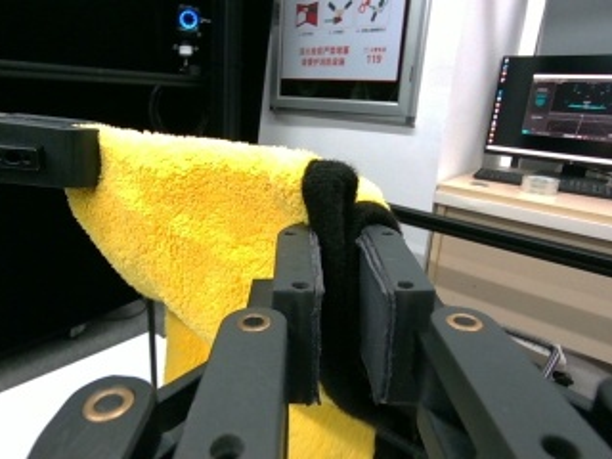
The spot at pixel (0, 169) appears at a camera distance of 16 centimeters.
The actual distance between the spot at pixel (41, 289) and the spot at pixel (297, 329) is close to 171 centimeters.
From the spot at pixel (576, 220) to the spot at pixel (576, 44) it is 90 centimeters.
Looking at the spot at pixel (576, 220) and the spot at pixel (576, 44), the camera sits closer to the spot at pixel (576, 220).
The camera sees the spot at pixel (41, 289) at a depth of 148 centimeters.
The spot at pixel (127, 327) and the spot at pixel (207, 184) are 187 centimeters apart.
